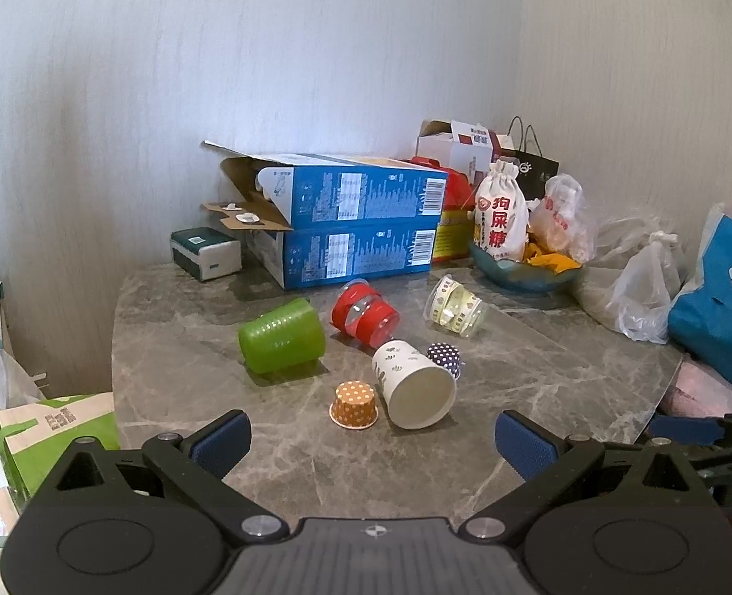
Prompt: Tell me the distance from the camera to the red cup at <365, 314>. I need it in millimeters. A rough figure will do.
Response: 466

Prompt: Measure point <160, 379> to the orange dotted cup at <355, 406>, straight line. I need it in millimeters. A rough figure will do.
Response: 230

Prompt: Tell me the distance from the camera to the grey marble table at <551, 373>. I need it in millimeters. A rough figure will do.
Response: 462

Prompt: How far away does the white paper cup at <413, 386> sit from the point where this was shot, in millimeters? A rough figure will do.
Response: 337

